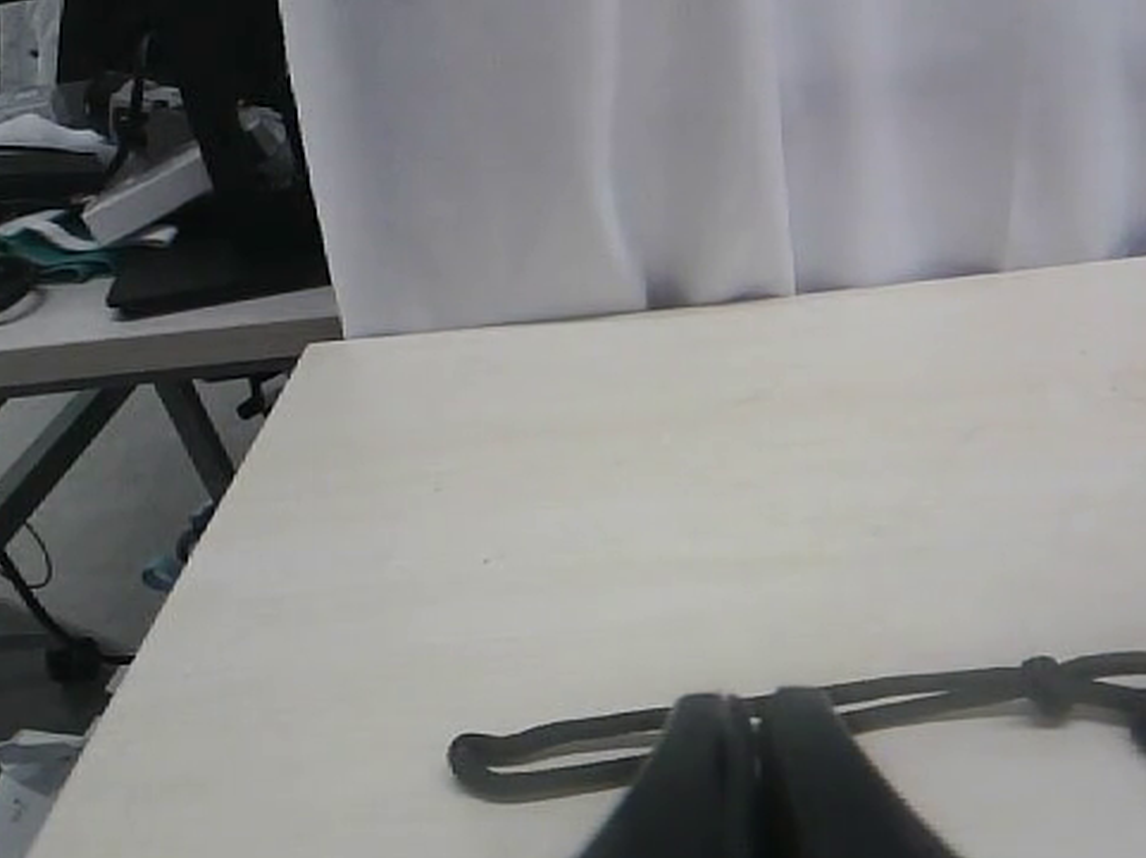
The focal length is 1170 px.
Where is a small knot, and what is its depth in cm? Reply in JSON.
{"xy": [1044, 682], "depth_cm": 38.6}
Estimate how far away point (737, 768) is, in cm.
9.8
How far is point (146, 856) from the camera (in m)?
0.362
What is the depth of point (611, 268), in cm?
67.1
